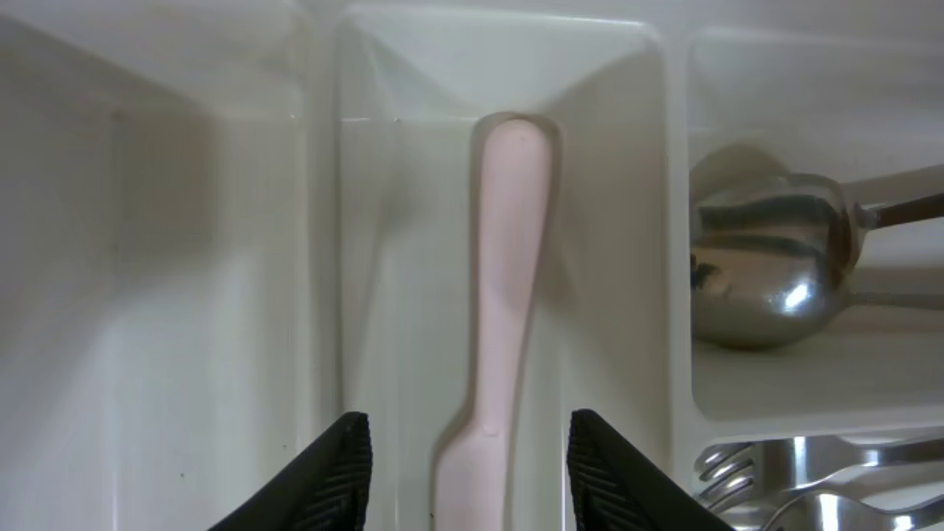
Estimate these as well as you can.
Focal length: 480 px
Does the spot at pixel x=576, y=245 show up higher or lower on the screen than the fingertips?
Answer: Higher.
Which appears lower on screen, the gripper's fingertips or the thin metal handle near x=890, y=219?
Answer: The gripper's fingertips.
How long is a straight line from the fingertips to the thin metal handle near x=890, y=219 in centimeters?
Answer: ~17.2 cm.
